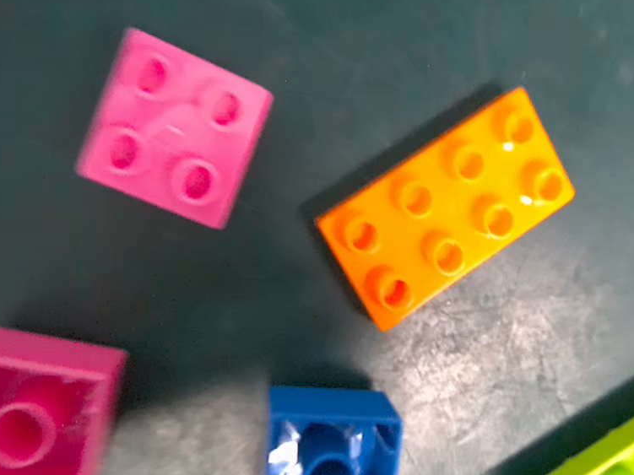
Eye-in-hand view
Q: How long is the orange oblong brick at <408, 237> physically?
A: about 2.5 inches
